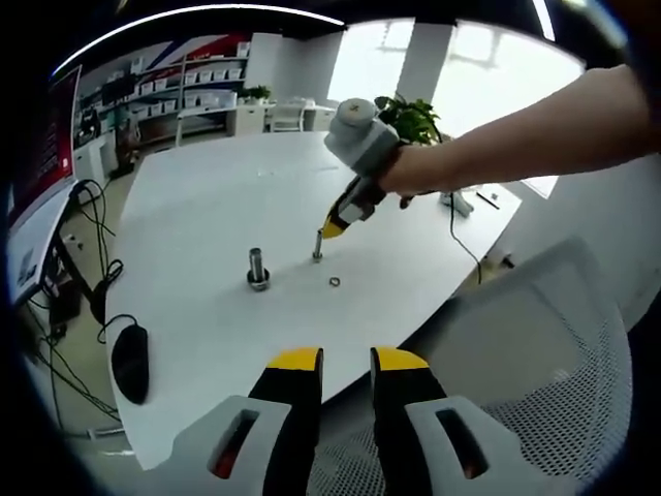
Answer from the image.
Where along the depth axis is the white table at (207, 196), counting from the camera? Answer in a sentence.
In this image, the depth of the white table at (207, 196) is roughly 47.8 cm.
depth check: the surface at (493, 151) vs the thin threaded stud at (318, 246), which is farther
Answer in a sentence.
Comparing how far the surface at (493, 151) and the thin threaded stud at (318, 246) are from the camera, the farther is the thin threaded stud at (318, 246).
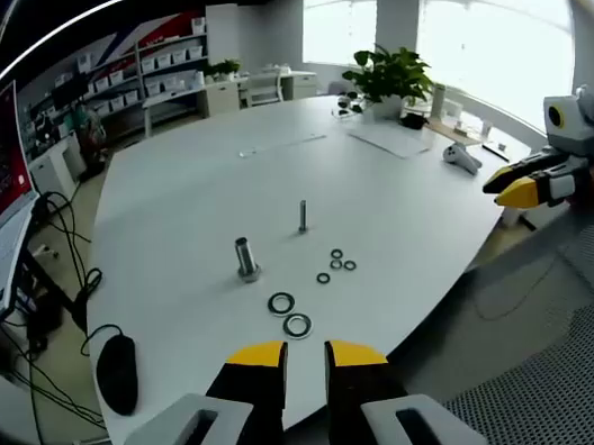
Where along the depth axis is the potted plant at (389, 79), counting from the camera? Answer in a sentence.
In this image, the depth of the potted plant at (389, 79) is roughly 84.6 cm.
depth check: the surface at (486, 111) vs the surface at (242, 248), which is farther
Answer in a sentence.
Comparing how far the surface at (486, 111) and the surface at (242, 248) are from the camera, the farther is the surface at (486, 111).
